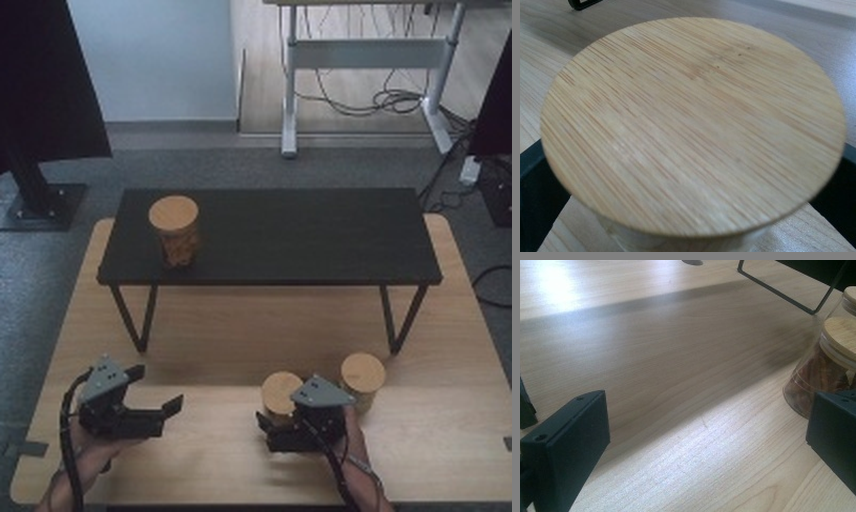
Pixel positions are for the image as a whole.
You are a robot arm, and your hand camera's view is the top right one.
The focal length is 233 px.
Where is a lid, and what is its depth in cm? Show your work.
Pixel: (694, 124)
Edge pixels: (540, 121), (844, 133)
Apparent span = √((844 − 540)² + (133 − 121)²) = 304 px
Real span ≈ 7.7 cm
Distance = focal length × real span / apparent span = 233 × 7.7 / 304 = 5.9 cm
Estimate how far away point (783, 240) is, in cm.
11.5
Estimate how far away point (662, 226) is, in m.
0.045
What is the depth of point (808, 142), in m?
0.055
